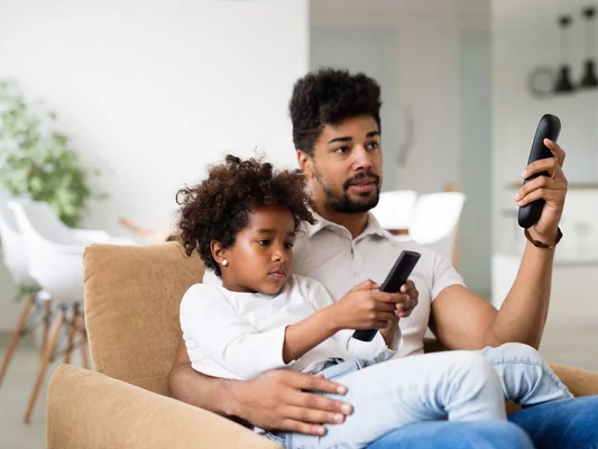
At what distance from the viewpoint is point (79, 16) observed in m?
5.94

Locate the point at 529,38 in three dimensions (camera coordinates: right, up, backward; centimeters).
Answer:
(180, 145, -689)

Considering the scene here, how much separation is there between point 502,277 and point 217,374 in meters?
5.21

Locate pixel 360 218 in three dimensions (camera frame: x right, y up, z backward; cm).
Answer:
(14, 1, -194)

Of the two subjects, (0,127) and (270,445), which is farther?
(0,127)

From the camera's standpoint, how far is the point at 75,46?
593 cm

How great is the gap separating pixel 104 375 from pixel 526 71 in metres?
5.91

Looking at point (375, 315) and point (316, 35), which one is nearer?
point (375, 315)

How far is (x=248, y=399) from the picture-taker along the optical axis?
4.81 ft

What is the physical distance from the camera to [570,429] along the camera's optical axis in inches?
56.0

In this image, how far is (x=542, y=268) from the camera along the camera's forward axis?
65.5 inches

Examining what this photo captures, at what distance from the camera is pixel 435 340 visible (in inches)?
77.9

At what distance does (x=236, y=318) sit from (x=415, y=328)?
0.45 meters

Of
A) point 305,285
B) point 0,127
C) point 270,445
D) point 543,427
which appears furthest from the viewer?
point 0,127

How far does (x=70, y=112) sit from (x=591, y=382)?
4.79m

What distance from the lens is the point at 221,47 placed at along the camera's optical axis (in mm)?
6163

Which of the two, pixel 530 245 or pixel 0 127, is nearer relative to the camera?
pixel 530 245

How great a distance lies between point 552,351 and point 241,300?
3.81 metres

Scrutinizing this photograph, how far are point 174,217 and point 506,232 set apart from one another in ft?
17.2

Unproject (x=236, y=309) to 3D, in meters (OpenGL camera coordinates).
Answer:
(-0.11, -0.15, -1.61)

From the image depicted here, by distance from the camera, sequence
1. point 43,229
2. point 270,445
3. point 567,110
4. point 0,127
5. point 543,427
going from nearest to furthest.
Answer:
point 270,445 < point 543,427 < point 43,229 < point 0,127 < point 567,110

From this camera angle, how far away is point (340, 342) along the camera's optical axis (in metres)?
1.64

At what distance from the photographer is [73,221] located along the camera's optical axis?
548 cm
